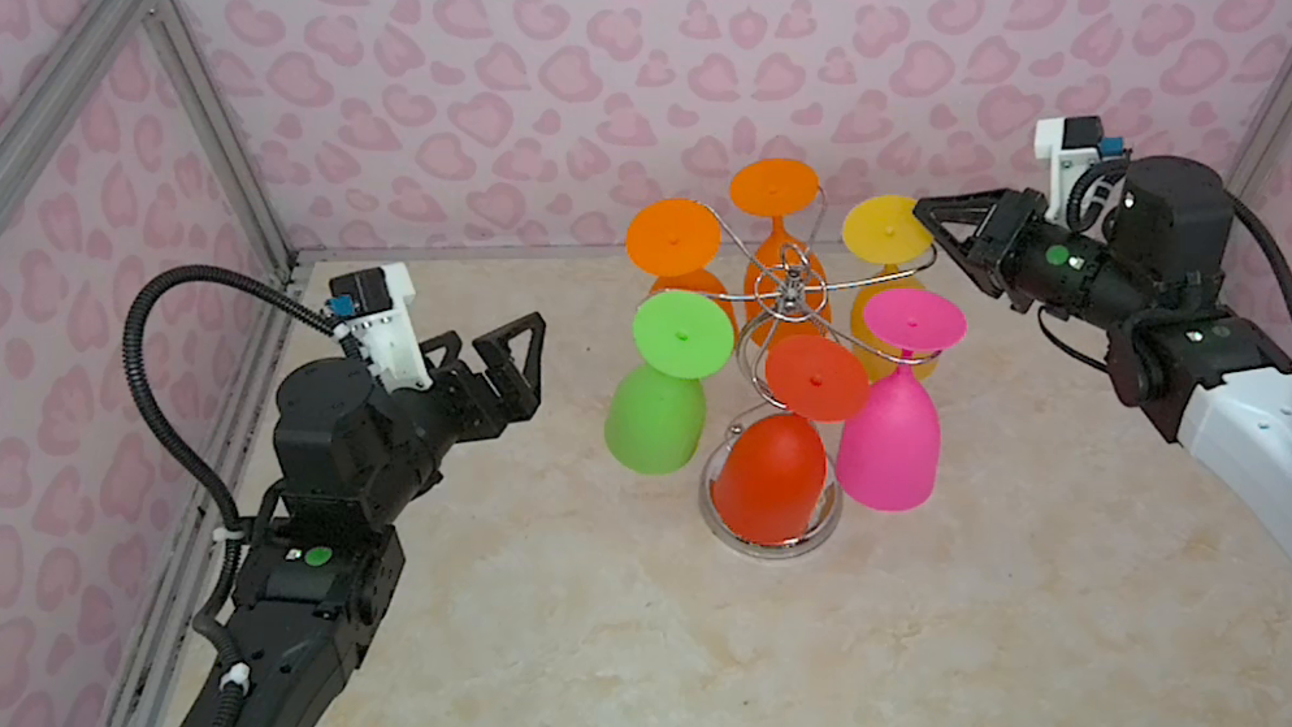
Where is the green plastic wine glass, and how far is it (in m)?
(681, 338), 0.712 m
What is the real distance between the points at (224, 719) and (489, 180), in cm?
78.9
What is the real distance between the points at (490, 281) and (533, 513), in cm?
33.3
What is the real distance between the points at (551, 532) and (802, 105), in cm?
54.5
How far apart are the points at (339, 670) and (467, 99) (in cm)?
71.0
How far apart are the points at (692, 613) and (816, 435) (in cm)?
27.9
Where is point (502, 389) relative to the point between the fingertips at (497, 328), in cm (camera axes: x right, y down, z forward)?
2.1, 4.4, -8.3
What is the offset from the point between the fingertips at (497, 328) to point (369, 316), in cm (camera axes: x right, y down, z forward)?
-6.2, -0.7, -11.8
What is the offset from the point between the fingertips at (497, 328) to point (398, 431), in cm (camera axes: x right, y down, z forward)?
-4.2, 7.0, -12.0
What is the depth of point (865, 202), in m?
0.812
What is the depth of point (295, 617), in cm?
54.1
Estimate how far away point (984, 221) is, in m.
0.731
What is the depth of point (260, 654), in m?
0.517
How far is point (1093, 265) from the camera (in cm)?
67.6
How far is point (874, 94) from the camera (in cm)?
109.6
